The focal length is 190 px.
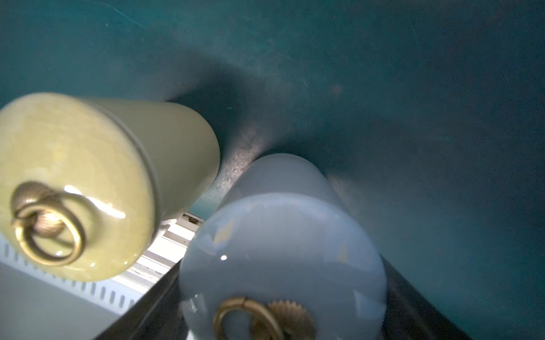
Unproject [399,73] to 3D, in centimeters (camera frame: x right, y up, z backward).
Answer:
(9.5, 6.2, -14.2)

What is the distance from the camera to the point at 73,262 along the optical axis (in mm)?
78

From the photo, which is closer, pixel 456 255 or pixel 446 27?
pixel 446 27

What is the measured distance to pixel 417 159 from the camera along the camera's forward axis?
0.15 meters

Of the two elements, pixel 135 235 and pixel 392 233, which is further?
pixel 392 233

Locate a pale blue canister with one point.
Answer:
(280, 235)

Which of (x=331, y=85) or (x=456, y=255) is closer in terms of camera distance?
(x=331, y=85)

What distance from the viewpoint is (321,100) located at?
0.15 metres

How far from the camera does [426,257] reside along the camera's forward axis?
0.17 metres

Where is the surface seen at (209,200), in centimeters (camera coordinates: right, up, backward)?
(-5.7, -3.3, -17.5)

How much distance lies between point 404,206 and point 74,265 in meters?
0.21

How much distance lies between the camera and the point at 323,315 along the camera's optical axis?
6.6 centimetres

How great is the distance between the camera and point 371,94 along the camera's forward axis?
147 mm

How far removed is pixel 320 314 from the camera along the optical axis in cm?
6.6

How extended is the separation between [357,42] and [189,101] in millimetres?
136

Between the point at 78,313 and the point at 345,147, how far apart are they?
329 millimetres

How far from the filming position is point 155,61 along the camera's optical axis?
152 mm

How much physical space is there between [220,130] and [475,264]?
0.826ft
